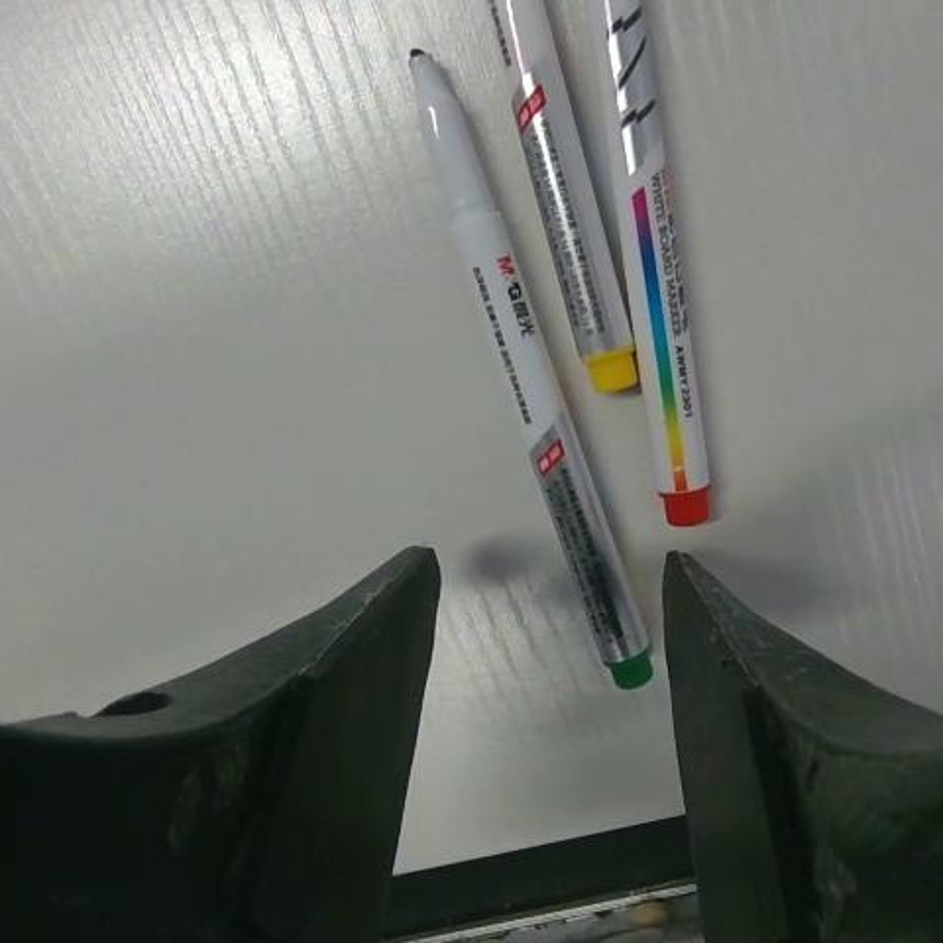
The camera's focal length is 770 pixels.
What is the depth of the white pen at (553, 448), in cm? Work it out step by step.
True size ≈ 13.0 cm
Edge pixels: (414, 49), (636, 686)
Apparent size = √((636 - 414)² + (686 - 49)²) = 675 px
Depth = focal length · true size / apparent size = 770 · 13.0 / 675 = 14.8 cm
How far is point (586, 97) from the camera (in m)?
0.14
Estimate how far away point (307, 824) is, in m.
0.08
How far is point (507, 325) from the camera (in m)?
0.14
